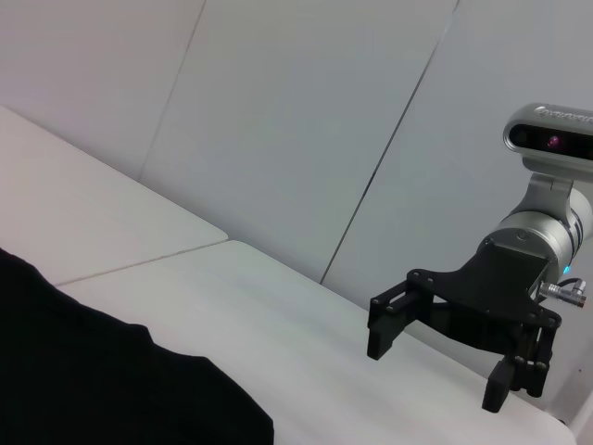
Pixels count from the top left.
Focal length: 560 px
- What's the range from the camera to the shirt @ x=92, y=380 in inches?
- 17.2 in
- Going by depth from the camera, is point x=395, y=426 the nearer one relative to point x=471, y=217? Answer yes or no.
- yes
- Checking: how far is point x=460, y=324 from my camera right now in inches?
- 15.4 in
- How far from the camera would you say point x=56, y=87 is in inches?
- 39.4 in
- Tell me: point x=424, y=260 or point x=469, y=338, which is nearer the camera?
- point x=469, y=338
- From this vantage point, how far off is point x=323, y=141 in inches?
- 33.8 in
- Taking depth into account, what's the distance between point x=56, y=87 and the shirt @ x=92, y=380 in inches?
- 28.2 in
